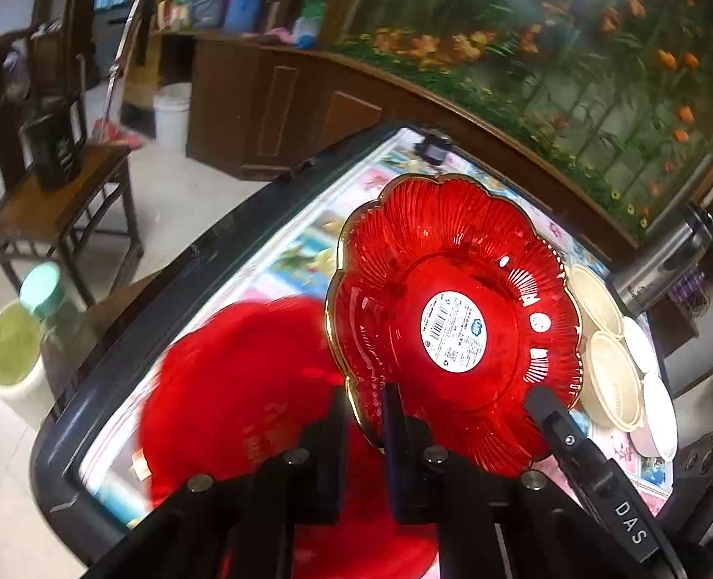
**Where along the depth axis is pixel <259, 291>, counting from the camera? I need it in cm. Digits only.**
26.5

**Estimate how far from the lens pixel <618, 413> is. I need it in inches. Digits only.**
11.8

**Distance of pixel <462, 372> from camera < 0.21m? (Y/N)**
Y

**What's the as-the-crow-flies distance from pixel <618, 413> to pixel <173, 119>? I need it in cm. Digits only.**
203.9

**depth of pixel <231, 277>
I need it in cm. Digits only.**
26.4

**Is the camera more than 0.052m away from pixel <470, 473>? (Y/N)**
Y

